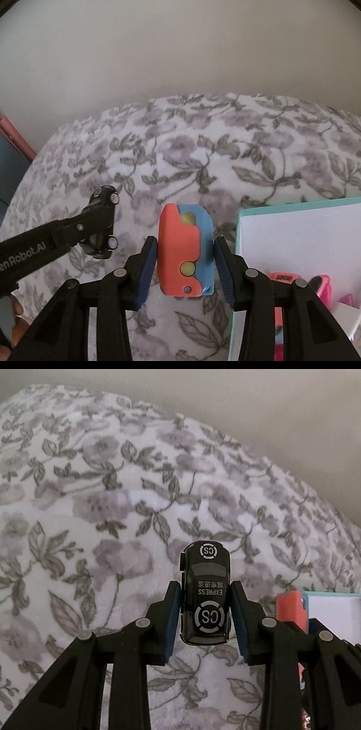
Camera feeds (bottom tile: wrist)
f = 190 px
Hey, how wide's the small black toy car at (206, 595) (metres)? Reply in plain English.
The span of the small black toy car at (206, 595) from edge to edge is 0.028 m.
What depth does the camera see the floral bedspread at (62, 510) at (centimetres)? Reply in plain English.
The estimated depth of the floral bedspread at (62, 510) from the camera is 18.4 cm.
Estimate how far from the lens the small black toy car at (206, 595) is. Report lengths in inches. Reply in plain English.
The small black toy car at (206, 595) appears at a camera distance of 4.3 in.
